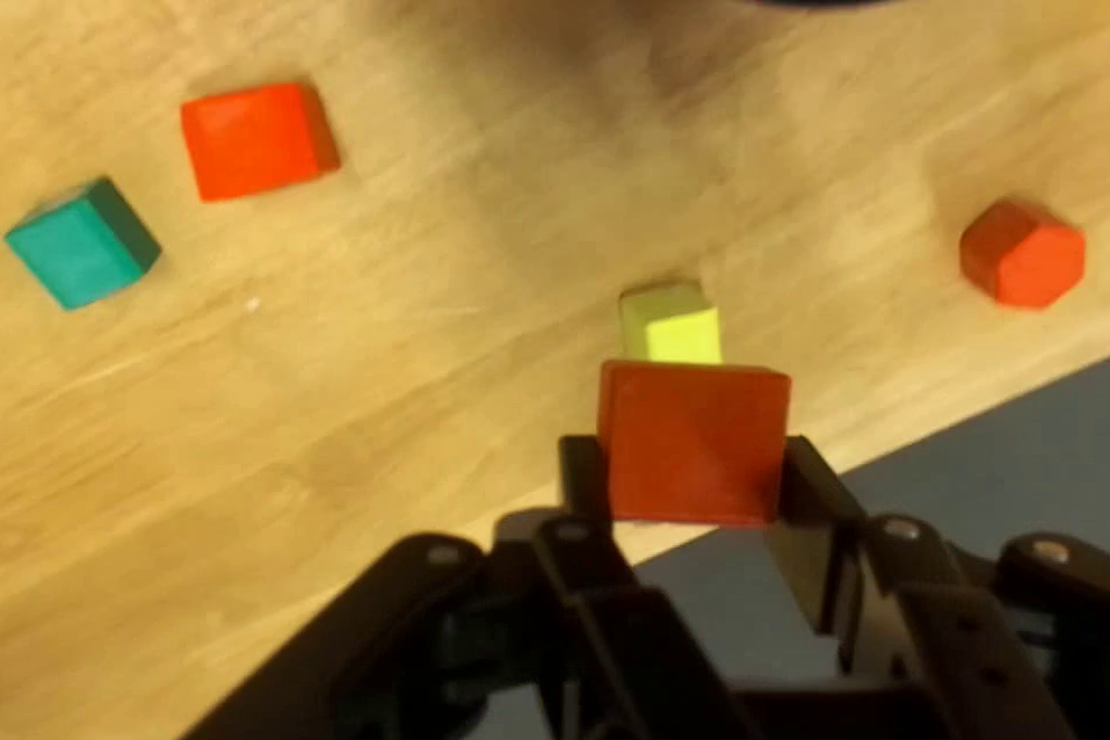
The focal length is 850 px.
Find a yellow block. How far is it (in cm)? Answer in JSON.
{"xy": [666, 314], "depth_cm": 32.9}
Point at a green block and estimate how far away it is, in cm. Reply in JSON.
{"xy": [84, 245], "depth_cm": 29.3}
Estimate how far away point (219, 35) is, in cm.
28.3
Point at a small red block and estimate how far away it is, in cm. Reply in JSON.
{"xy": [1022, 247], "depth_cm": 32.2}
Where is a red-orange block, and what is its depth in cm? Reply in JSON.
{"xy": [693, 419], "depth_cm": 15.3}
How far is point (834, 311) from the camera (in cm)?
36.4
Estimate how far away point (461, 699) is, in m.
0.119
